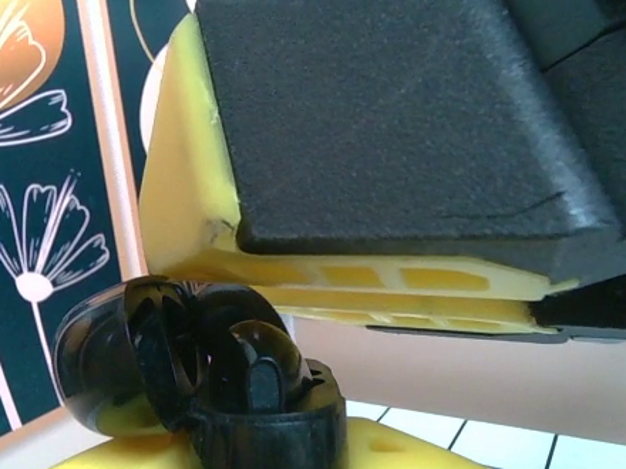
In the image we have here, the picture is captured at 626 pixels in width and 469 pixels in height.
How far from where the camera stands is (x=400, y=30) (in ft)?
0.20

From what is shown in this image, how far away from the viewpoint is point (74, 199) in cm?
60.3

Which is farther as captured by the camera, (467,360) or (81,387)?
(467,360)

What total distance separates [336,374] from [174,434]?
2.687 ft

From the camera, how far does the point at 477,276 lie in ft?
0.21

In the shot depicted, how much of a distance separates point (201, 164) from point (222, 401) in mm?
31

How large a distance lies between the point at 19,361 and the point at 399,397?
20.46 inches

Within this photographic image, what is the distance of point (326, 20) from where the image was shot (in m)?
0.07

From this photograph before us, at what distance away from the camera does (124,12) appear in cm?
67.1

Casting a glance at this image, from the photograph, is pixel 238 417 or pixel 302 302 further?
pixel 302 302

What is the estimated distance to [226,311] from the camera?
0.08 metres

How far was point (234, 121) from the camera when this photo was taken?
0.07m

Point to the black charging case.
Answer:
(261,465)

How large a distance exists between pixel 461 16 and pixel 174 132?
0.04 metres

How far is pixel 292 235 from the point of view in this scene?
2.36 inches

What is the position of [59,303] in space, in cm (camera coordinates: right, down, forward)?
(-27.4, 7.4, 58.3)

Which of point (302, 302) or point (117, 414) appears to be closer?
point (117, 414)

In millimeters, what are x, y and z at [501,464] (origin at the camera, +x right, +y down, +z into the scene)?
(198, 243, 607)

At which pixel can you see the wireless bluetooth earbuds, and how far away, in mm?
(263, 380), 72 mm
